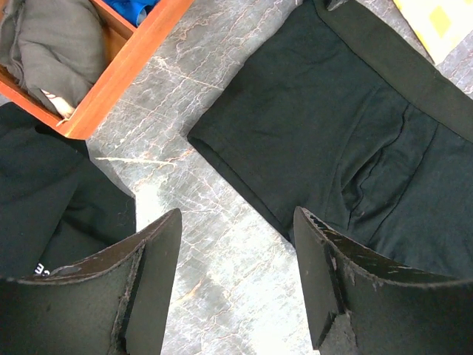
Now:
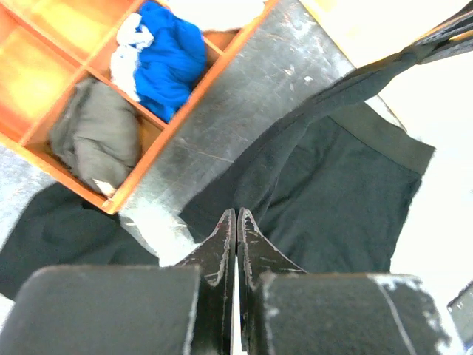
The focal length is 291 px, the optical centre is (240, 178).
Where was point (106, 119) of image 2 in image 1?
[57, 16]
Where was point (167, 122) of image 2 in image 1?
[136, 25]
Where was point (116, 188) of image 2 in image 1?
[74, 107]
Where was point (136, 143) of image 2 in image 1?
[99, 53]
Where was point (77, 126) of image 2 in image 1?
[22, 26]
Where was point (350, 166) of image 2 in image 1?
[363, 101]
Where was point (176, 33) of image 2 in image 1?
out of view
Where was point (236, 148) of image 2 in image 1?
[227, 73]
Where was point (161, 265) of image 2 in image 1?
[137, 207]
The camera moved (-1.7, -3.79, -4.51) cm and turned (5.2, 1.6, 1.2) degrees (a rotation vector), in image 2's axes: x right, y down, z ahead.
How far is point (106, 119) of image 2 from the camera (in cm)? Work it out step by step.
In image 1: (57, 16)
Lens distortion: small
Corrected for the turn = (57, 16) rotated by (-5.2, -1.6, -1.2) degrees = (51, 50)
Shift in y = 50 - 119 = -69 px
Pixels from centre = 50 - 178 = -128 px
Depth = (focal length * move down - pixels from centre * move ahead) / shift = (291 * (-3.79) - (-128) * (-4.51)) / (-69) = (-1102.89 - 577.28) / (-69) = -1680.17 / (-69) = 24.4 cm
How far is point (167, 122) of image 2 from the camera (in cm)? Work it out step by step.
In image 1: (136, 25)
Lens distortion: small
Corrected for the turn = (136, 25) rotated by (-5.2, -1.6, -1.2) degrees = (128, 58)
Shift in y = 58 - 122 = -64 px
Pixels from centre = 58 - 178 = -120 px
Depth = (focal length * move down - pixels from centre * move ahead) / shift = (291 * (-3.79) - (-120) * (-4.51)) / (-64) = (-1102.89 - 541.2) / (-64) = -1644.09 / (-64) = 25.7 cm
